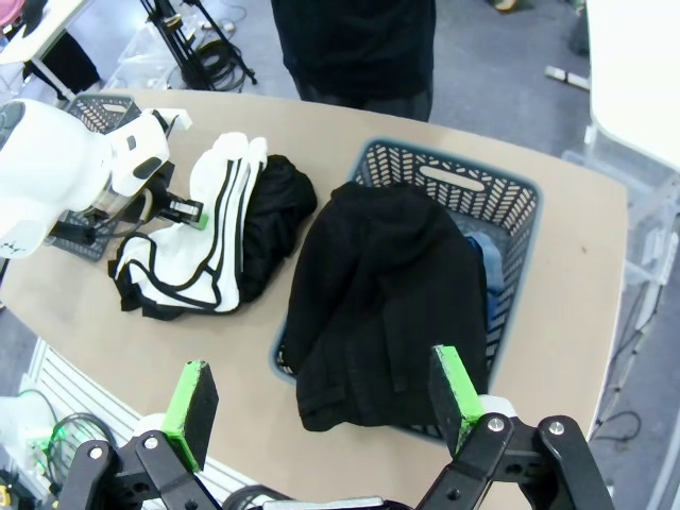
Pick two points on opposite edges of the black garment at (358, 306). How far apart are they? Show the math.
Physical size ~ 19.1 cm
Opposite edges: (290, 307), (485, 305)
Apparent size = sqrt((485 - 290)**2 + (307 - 305)**2) = 195 px
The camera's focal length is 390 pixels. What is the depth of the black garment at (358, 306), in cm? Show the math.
Distance from the camera = focal length * physical size / apparent size = 390 * 19.1 / 195 = 38.2 cm
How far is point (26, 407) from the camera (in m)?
0.697
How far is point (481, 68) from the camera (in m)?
1.660
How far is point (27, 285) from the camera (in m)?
0.657
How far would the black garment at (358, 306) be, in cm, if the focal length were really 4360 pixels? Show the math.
Distance from the camera = focal length * physical size / apparent size = 4360 * 19.1 / 195 = 427.1 cm
